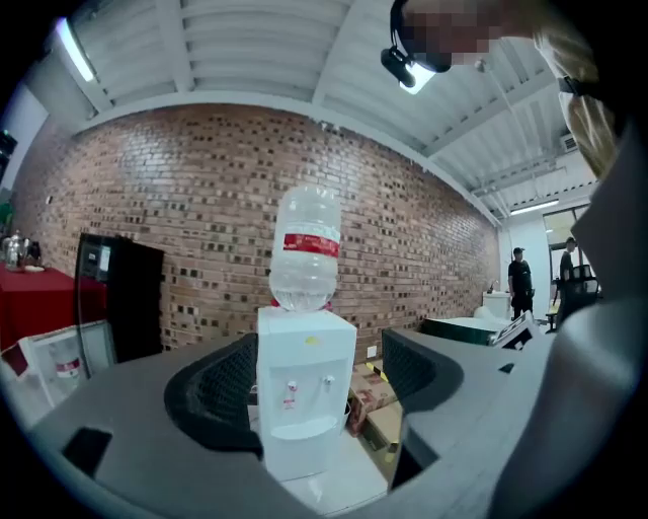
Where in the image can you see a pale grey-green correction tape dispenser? Not in view
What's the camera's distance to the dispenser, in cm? 37.8
